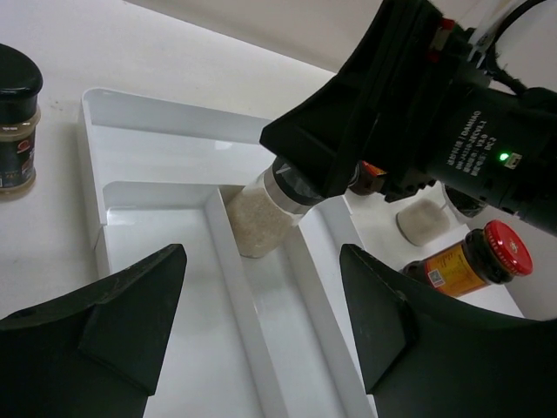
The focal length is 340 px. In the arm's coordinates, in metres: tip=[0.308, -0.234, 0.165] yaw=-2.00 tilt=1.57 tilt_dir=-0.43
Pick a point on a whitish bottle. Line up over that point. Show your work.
Whitish bottle: at (262, 219)
Where the gripper would land: (157, 347)
Offset right in the image ≈ 0.050 m
Offset up in the image ≈ 0.099 m
Image right, in the arm's axes = (cos(yaw), sin(yaw)) = (cos(-2.00), sin(-2.00)) = (-0.416, -0.909)
Image up, in the arm's axes = (-sin(yaw), cos(yaw)) = (0.909, -0.416)
Move = offset right × image right + offset up × image up = 0.050 × (-0.416, -0.909) + 0.099 × (0.909, -0.416) = (0.069, -0.087) m
Target = tip + move = (0.308, -0.234) + (0.069, -0.087) = (0.377, -0.321) m
Length of the move = √(0.069² + (-0.087)²) = 0.111 m
Lined up before the move (within 0.02 m)? 0.111 ≥ 0.02, so no
